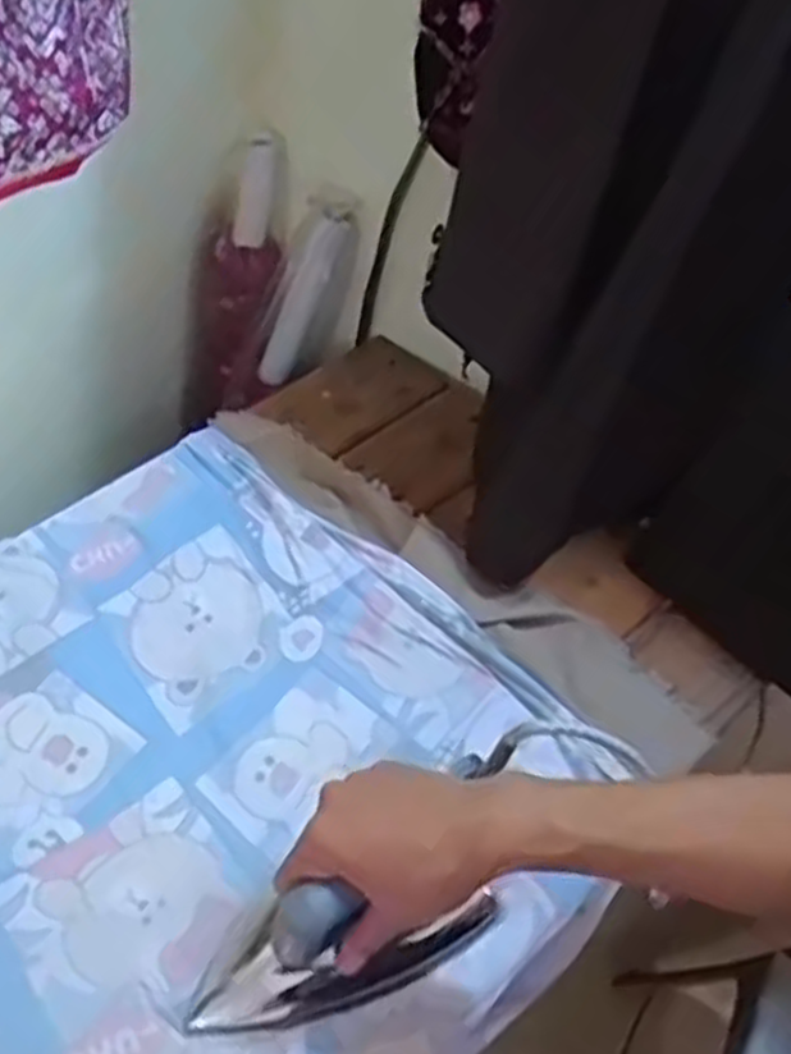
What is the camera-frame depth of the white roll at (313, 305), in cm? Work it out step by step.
Edge pixels: (331, 201), (275, 387)
True size across the line of sight ≈ 18.9 cm
Apparent size = √((331 − 275)² + (387 − 201)²) = 194 px
Focal length ≈ 970 px
Distance from the camera = focal length × true size / apparent size = 970 × 18.9 / 194 = 94.5 cm
